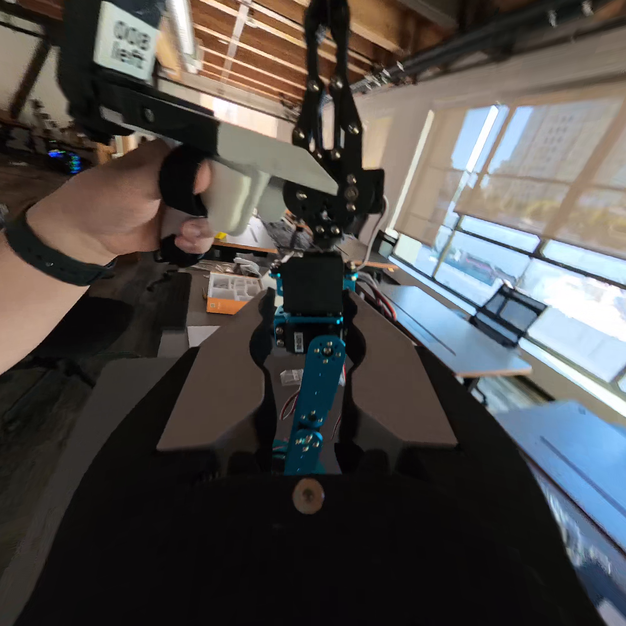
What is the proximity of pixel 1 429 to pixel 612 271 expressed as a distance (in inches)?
182.85

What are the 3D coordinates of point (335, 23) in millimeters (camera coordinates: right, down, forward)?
(10, -132, 119)

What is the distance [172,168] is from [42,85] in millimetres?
7882

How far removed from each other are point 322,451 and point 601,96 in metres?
4.205

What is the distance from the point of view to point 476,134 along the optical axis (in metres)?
3.638

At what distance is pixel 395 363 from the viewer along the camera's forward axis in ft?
0.282

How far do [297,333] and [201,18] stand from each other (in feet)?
21.322

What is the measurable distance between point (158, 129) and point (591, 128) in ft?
13.689

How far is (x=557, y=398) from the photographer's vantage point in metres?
2.617

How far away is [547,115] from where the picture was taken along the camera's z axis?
115.90 inches

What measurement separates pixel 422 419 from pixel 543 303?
2.715 metres

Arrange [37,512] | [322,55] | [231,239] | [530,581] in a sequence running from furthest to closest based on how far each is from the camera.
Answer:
[322,55], [231,239], [37,512], [530,581]

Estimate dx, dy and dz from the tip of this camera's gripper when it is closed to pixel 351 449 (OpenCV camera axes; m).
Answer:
(0.062, 0.226, 0.257)

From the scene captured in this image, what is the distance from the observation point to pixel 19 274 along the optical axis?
0.609ft

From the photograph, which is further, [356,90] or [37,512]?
[356,90]

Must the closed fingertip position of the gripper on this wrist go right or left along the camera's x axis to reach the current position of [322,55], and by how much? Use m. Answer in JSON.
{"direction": "right", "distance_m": 0.162}

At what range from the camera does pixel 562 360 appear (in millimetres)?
2800

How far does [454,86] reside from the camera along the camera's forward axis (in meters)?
3.785

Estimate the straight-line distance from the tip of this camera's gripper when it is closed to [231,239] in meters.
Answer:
2.400

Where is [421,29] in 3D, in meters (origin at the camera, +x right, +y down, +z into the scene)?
(1.465, -3.825, 3.540)

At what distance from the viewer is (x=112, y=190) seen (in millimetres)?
160

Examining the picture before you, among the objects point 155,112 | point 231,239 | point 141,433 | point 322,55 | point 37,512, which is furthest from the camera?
point 322,55

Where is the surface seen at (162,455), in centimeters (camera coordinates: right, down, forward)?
(-3.5, 3.3, 6.1)

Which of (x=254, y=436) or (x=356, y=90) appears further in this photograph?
(x=356, y=90)

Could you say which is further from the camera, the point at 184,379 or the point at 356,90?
the point at 356,90

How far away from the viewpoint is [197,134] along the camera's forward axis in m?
0.134

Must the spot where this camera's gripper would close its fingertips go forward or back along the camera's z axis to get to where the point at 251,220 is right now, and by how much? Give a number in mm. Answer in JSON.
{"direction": "forward", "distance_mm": 3025}
